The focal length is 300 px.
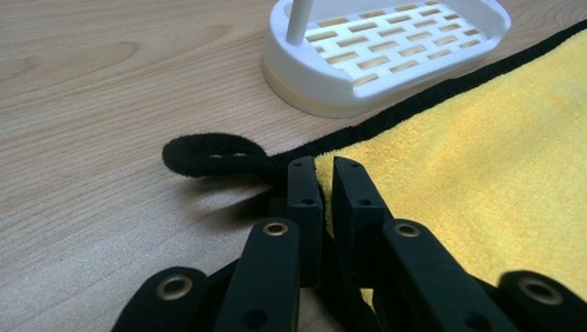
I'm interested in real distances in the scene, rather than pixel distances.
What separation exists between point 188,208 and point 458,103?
0.148 metres

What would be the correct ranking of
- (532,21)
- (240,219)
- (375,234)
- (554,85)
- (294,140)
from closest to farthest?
(375,234), (240,219), (294,140), (554,85), (532,21)

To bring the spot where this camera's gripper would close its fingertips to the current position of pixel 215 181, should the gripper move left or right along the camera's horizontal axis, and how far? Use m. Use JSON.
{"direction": "left", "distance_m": 0.040}

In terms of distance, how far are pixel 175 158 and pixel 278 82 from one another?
0.071 m

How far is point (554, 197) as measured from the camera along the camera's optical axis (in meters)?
0.140

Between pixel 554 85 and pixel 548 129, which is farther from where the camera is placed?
pixel 554 85

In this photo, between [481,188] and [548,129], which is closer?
[481,188]

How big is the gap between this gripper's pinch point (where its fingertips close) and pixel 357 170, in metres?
0.025

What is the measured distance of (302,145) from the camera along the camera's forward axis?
127 mm

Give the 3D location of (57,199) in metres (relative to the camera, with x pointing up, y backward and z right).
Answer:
(-0.011, -0.101, -0.080)

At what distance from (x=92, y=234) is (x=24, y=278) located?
2.0cm

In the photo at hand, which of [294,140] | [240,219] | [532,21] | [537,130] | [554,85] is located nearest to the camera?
[240,219]

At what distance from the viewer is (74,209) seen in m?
0.100

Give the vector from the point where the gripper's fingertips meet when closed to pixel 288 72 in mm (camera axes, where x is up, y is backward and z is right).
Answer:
(49, -19, -12)

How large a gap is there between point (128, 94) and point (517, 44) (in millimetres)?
267

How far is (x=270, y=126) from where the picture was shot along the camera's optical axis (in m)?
0.136

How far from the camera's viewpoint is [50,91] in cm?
12.4

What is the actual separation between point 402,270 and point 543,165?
14.1 centimetres

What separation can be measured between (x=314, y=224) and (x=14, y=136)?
11.7 cm

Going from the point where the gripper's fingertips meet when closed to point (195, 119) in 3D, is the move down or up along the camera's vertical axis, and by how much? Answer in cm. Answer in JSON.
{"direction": "up", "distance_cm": 2.8}

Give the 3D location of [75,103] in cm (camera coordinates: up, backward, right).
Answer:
(2.6, -12.3, -9.0)

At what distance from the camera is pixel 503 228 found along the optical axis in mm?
125

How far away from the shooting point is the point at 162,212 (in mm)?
106

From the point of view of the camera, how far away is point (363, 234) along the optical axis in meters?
0.076

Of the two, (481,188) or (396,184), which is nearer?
(396,184)

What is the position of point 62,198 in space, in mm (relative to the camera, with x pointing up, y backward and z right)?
(-11, -102, -79)

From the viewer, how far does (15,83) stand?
0.123 m
